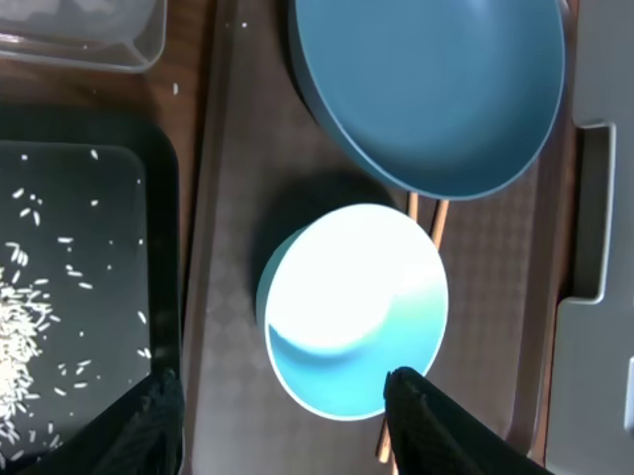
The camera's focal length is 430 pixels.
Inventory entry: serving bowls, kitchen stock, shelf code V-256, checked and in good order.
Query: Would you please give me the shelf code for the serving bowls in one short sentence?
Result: The shelf code is V-256.
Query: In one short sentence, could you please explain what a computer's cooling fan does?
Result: It moves air to carry heat away from the computer's parts.
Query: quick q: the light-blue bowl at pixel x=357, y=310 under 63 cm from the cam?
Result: yep
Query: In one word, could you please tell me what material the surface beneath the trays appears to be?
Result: Wood
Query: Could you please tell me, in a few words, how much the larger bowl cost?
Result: I can't tell its price.
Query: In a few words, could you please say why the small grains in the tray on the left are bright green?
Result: They're white, not green.
